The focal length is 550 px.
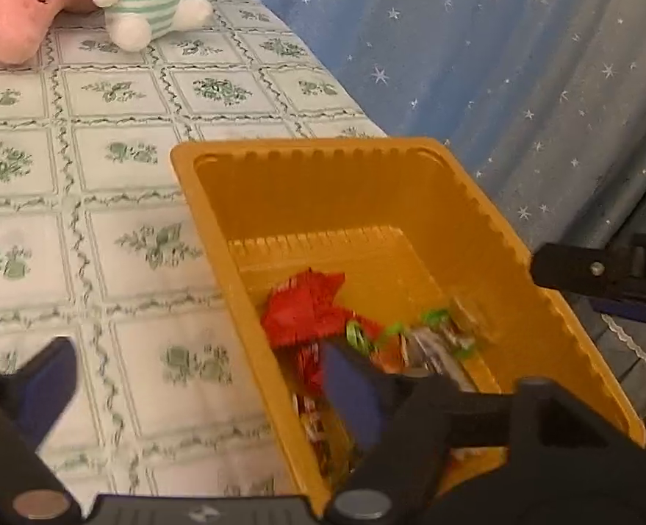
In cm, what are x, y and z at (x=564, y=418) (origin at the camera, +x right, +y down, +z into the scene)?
(4.5, 2.9, 9.1)

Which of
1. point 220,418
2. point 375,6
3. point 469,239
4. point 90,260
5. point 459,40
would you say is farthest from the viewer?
point 459,40

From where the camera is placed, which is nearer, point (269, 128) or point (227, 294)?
point (227, 294)

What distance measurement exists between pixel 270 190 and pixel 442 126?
79.4cm

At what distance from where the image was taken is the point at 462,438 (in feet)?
0.312

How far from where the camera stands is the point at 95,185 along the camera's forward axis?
344 mm

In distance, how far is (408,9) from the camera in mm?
808

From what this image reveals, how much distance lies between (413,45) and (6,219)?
733 mm

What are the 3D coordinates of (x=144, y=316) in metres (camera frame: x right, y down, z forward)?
(-0.099, 0.031, 0.296)

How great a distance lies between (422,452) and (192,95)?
0.432 meters

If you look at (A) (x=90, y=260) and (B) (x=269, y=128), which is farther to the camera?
(B) (x=269, y=128)

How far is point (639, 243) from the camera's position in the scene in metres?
0.172

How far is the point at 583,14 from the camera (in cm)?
89.2

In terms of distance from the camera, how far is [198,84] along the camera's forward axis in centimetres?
47.0

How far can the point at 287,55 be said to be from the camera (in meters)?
0.560

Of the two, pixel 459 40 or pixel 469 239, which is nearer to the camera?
pixel 469 239

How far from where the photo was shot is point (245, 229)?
0.356 meters

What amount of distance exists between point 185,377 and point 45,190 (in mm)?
160

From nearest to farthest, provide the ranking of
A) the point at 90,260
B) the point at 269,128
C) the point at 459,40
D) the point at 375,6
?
the point at 90,260, the point at 269,128, the point at 375,6, the point at 459,40

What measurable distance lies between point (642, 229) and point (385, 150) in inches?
39.73

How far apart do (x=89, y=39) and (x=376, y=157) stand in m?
0.311

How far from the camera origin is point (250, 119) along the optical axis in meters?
0.455

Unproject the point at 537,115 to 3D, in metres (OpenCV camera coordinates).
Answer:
(0.458, -0.289, 1.056)
